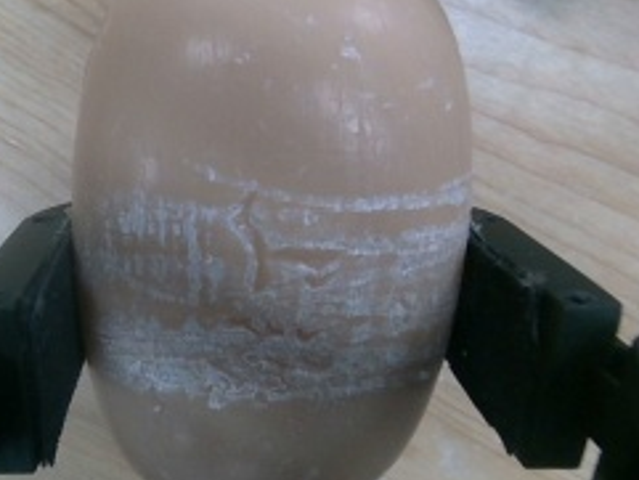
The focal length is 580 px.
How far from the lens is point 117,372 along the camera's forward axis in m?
0.073

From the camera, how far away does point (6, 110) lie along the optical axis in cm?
11.1

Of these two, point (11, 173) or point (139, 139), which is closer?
point (139, 139)

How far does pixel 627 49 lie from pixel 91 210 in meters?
0.117

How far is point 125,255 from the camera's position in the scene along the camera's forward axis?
0.223 ft

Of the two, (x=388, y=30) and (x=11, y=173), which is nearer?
(x=388, y=30)

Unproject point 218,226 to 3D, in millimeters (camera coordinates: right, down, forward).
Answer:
(-12, -2, 65)

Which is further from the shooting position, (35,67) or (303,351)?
(35,67)

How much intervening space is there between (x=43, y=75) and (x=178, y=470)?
8.2 centimetres

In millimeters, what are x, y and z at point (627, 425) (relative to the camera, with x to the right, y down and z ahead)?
(35, 21, 73)

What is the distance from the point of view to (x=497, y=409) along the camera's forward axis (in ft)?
0.274

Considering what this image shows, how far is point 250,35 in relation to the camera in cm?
6.3

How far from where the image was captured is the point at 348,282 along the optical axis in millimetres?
70

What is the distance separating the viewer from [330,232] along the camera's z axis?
67mm

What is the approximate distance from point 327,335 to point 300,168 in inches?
0.82

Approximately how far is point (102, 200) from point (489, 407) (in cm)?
6.0

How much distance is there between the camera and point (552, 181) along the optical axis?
0.458 ft

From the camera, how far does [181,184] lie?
0.065m

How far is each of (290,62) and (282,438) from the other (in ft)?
0.153

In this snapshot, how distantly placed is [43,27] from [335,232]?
0.264 ft

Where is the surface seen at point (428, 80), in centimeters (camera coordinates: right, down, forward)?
(1.3, -1.9, 7.1)
